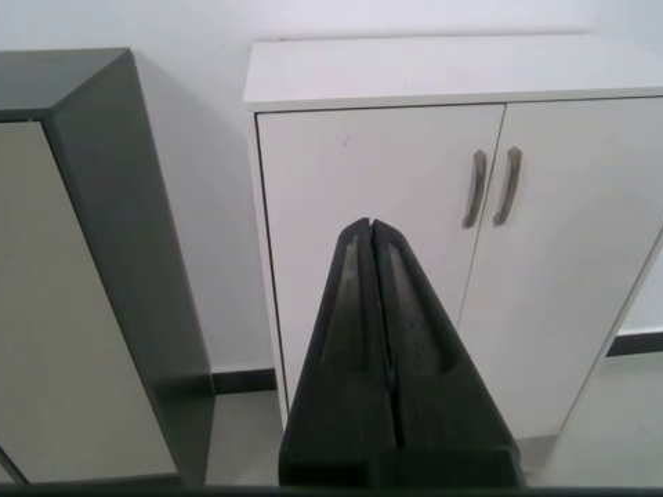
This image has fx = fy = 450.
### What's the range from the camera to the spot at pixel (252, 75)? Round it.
~0.48 m

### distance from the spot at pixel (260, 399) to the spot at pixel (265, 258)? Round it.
~0.60 m

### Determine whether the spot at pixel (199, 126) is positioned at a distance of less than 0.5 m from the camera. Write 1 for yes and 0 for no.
0

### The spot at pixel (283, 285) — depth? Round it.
~0.53 m

